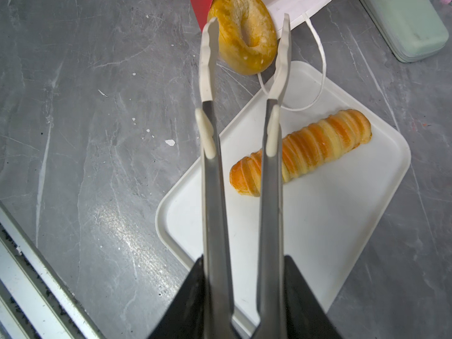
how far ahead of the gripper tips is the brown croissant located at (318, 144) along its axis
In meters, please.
About 0.173 meters.

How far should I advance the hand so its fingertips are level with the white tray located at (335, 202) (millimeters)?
About 152 millimeters.

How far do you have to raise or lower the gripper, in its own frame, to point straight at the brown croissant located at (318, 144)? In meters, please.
0.026 meters down.

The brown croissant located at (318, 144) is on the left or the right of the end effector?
Right.

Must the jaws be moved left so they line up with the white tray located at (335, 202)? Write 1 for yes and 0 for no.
0

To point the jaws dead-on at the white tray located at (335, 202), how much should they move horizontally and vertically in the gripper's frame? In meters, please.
0.124 meters right / 0.096 meters down.

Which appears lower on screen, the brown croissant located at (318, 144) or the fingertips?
The fingertips.

